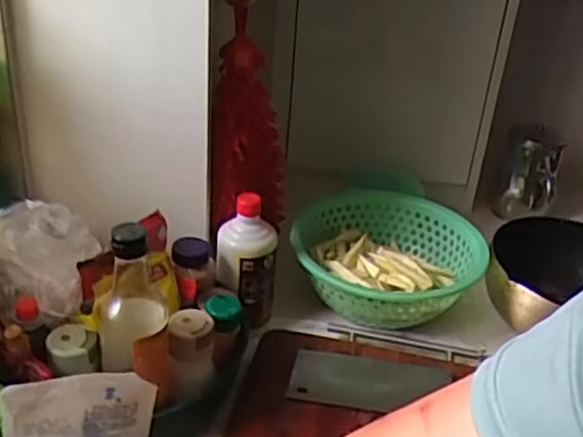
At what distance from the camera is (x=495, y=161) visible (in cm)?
119.0

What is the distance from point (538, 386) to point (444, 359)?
584mm

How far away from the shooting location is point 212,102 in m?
0.801

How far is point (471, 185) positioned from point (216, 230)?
0.536m

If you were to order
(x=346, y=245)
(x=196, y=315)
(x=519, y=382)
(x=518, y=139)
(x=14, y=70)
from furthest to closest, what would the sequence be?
(x=518, y=139) → (x=346, y=245) → (x=14, y=70) → (x=196, y=315) → (x=519, y=382)

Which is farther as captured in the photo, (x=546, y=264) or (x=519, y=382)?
(x=546, y=264)

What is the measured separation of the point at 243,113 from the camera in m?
0.823

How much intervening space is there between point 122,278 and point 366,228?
0.532 m

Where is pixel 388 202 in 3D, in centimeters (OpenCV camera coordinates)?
(15.0, -2.5, 104.5)

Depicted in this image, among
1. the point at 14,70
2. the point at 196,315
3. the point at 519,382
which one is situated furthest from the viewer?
the point at 14,70

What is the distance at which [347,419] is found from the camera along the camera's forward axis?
0.741 m

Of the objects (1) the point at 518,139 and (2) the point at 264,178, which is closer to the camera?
(2) the point at 264,178

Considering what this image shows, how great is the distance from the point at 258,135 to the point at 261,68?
0.084m

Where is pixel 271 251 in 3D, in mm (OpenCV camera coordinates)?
(-25, 41, 851)

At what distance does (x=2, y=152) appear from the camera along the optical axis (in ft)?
2.657

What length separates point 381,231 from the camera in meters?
1.078

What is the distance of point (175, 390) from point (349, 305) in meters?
0.261

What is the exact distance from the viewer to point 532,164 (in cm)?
115.6

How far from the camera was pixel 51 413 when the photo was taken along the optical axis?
22.73 inches

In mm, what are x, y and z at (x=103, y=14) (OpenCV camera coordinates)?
(-212, -231, 776)

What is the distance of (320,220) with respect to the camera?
106.5 centimetres

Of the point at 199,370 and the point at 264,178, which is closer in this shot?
the point at 199,370

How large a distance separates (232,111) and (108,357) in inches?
12.75
